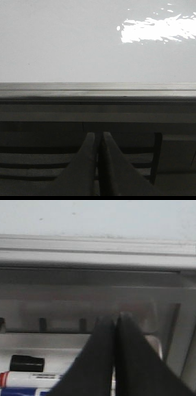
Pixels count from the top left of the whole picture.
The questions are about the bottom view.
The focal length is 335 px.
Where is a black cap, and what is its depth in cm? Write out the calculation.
Position in the image: (26, 363)
Edge pixels: (9, 363), (44, 363)
Apparent size = 44 - 9 = 35 px
Physical size ≈ 3.3 cm
Depth = focal length * physical size / apparent size = 335 * 3.3 / 35 = 31.6 cm
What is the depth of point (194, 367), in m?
0.36
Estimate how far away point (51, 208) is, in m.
0.23
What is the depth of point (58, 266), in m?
0.22
